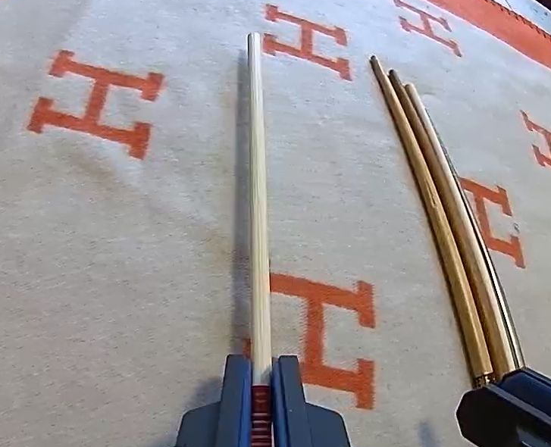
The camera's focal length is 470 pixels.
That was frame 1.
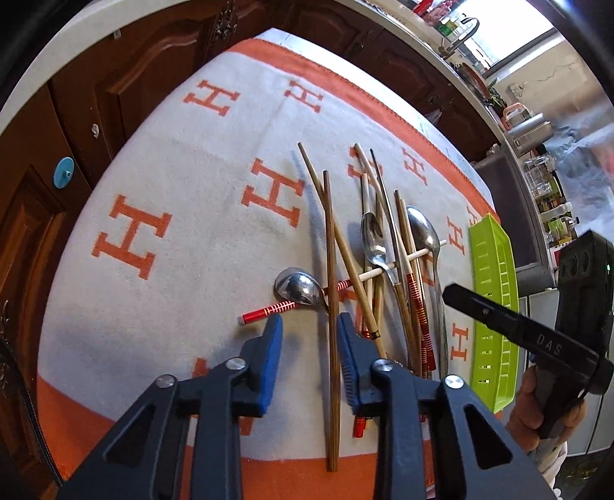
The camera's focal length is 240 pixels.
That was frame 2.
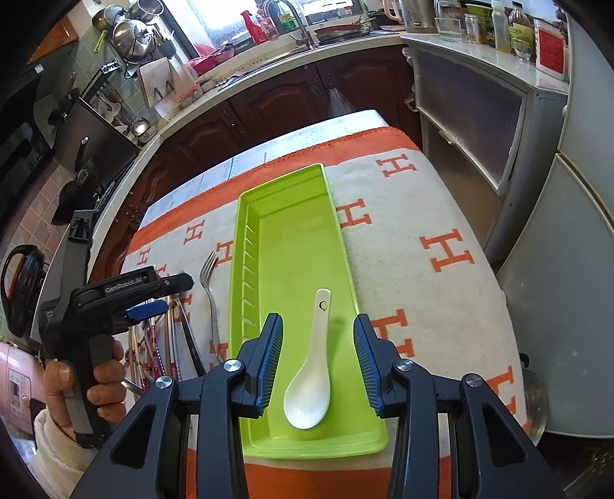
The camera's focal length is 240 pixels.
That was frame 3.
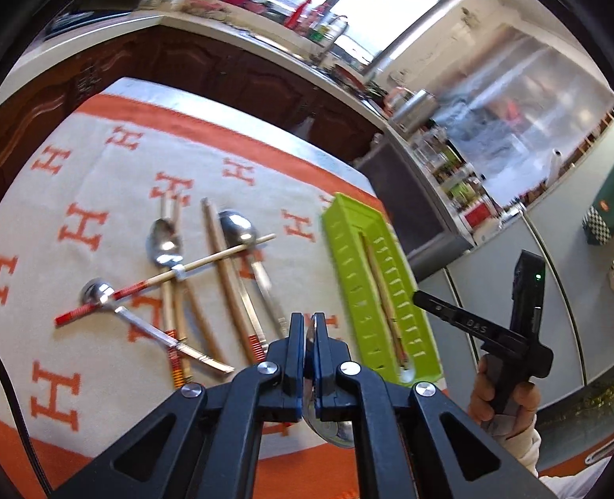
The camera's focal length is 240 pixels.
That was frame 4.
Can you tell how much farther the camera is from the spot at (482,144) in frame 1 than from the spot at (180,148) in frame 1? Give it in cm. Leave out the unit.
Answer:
6.8
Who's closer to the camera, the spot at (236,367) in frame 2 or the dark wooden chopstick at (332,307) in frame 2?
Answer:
spot at (236,367) in frame 2
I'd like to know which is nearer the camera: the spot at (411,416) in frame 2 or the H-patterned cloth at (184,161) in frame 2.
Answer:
spot at (411,416) in frame 2
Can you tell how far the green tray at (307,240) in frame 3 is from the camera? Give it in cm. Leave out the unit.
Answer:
27.4
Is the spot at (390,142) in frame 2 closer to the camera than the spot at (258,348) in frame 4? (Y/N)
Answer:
N
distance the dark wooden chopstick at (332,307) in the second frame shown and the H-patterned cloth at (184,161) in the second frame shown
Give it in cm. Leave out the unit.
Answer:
14.9
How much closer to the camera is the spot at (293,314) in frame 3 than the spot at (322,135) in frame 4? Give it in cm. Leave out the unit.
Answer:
78.3
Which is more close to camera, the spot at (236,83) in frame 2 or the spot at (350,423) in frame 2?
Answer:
spot at (350,423) in frame 2
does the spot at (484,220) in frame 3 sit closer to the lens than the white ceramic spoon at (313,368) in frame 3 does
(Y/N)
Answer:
N
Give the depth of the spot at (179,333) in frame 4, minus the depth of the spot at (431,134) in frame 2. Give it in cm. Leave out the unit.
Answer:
-20.9
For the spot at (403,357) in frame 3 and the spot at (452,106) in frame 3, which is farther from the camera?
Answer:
spot at (452,106) in frame 3
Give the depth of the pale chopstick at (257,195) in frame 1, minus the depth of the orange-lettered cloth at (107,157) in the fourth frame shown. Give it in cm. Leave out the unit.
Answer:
-3.6
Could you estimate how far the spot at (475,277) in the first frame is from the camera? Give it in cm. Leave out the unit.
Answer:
17.8
